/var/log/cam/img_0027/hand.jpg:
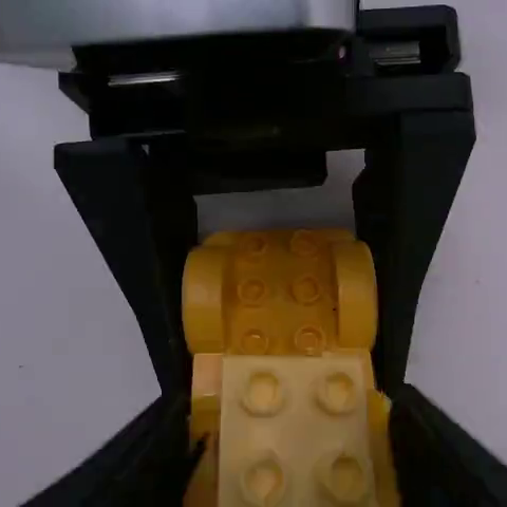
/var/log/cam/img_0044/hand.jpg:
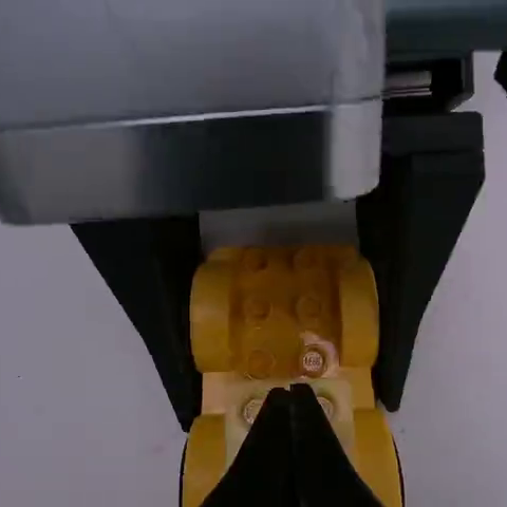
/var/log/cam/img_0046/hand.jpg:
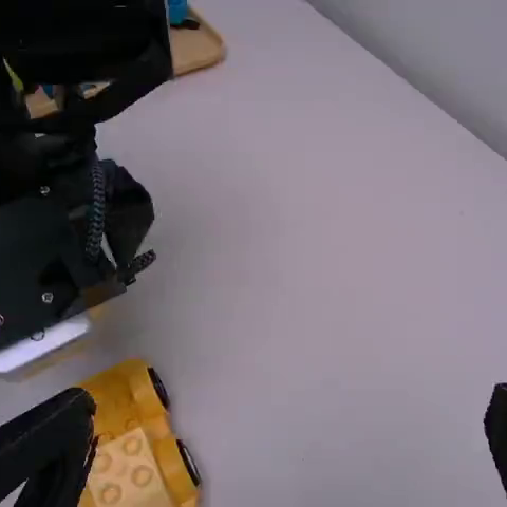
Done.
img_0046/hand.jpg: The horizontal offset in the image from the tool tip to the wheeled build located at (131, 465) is eight centimetres to the left.
